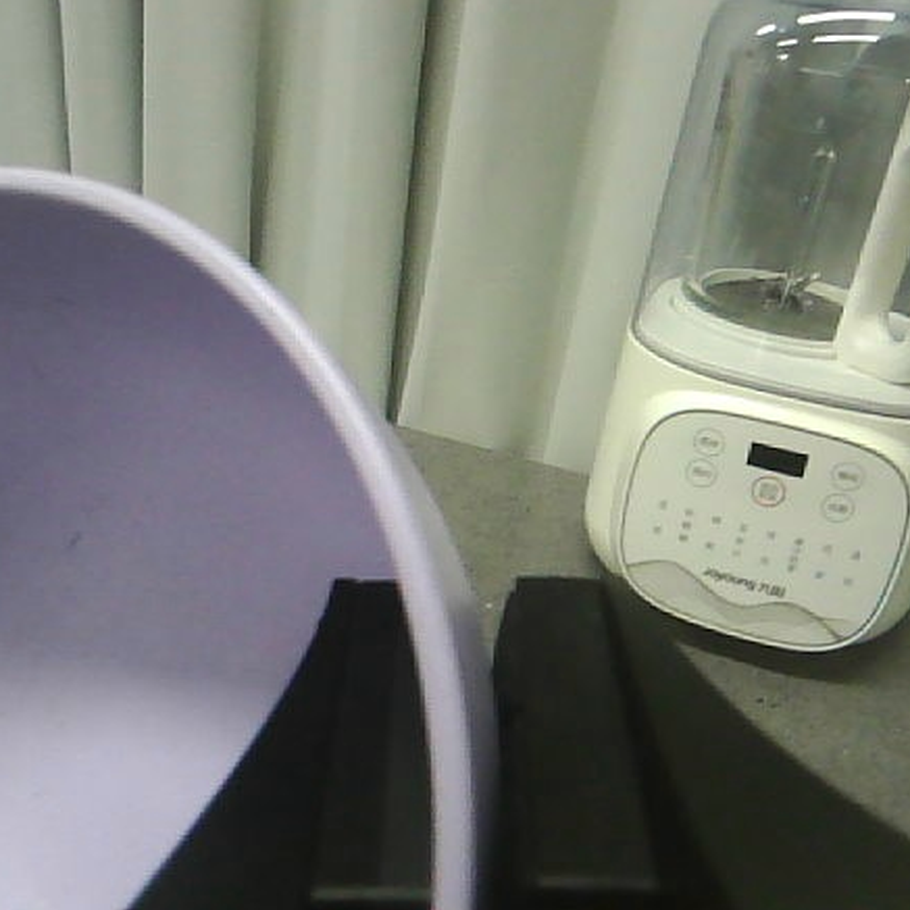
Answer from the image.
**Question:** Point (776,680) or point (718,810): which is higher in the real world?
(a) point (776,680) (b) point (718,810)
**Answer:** b

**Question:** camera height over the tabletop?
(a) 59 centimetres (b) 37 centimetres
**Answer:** b

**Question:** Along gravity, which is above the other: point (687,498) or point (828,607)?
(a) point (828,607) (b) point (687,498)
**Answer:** b

